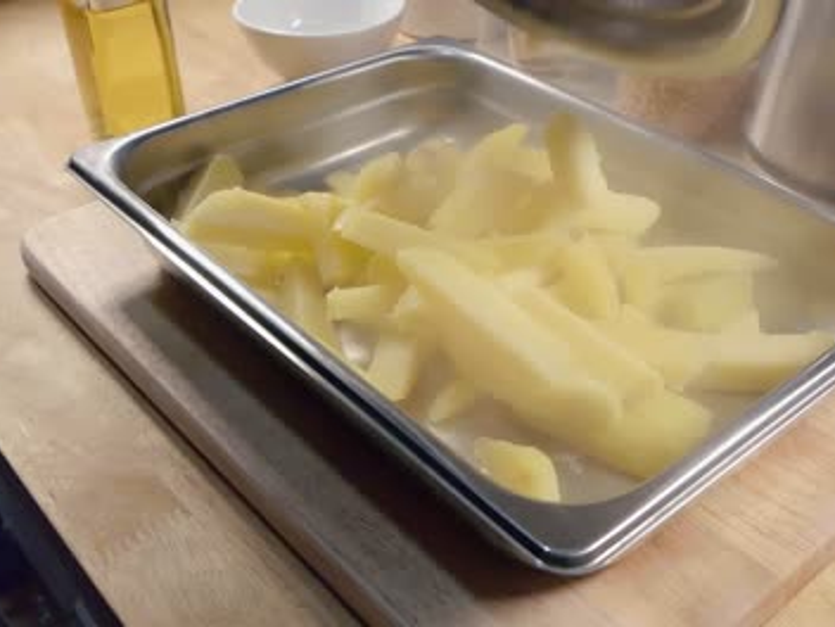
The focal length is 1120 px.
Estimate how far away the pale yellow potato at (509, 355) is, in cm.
57.0
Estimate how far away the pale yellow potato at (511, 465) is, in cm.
53.5
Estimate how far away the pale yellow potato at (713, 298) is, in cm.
65.6
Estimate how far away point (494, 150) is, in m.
0.725
